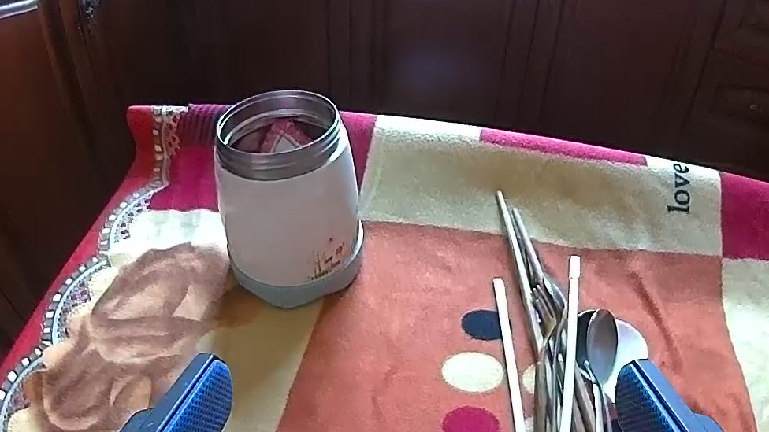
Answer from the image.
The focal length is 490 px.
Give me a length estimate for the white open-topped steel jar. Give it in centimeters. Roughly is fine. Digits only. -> 15
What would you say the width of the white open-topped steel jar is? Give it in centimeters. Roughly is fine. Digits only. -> 9
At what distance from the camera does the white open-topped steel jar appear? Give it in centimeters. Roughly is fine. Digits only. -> 28
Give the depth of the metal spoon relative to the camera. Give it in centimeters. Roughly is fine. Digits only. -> 32
